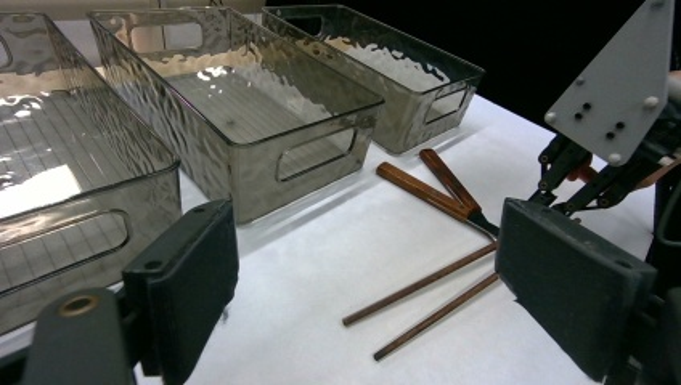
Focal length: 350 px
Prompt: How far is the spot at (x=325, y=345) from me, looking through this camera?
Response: 20.9 cm.

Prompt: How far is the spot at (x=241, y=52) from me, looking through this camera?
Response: 43.7 cm.

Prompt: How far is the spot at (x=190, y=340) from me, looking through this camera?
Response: 7.0 cm.

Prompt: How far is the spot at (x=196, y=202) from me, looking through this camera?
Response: 27.5 cm.

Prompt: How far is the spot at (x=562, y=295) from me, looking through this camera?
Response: 7.4 cm.

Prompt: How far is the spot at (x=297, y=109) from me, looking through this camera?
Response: 39.7 cm.

